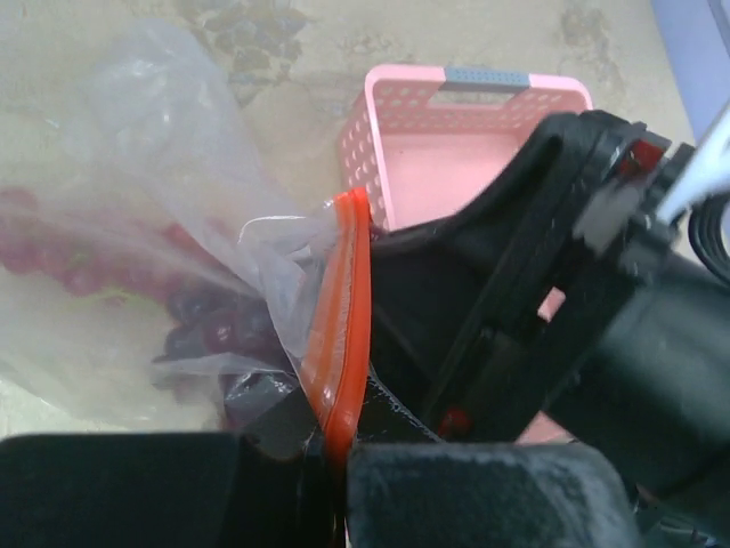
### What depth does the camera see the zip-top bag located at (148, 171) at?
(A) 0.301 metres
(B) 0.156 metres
A

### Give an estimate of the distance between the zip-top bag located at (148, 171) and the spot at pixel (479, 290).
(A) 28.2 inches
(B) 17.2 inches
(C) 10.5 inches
C

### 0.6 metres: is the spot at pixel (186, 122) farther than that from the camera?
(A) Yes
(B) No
B

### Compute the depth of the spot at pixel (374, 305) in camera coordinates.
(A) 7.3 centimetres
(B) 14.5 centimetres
B

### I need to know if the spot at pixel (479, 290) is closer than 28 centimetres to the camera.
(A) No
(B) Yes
B

